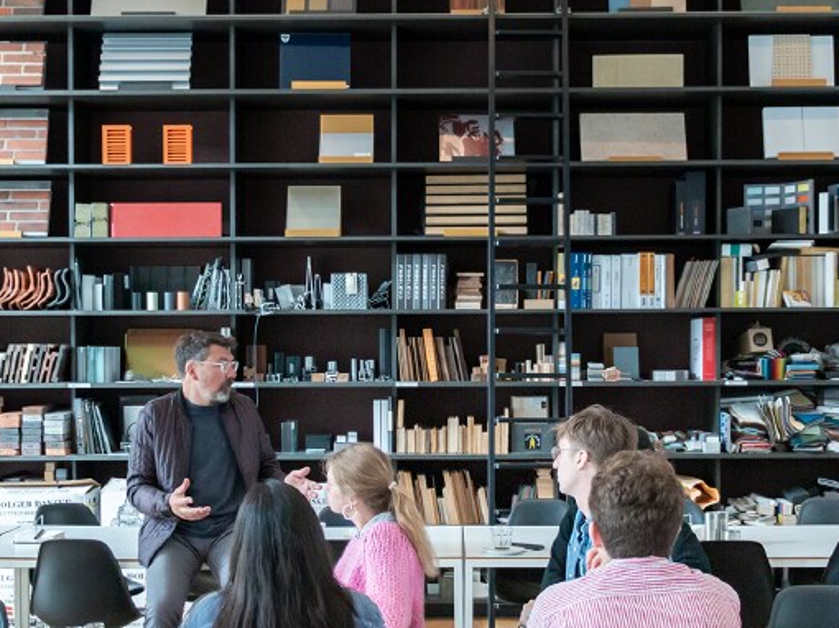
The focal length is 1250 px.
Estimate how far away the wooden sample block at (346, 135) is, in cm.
713.3
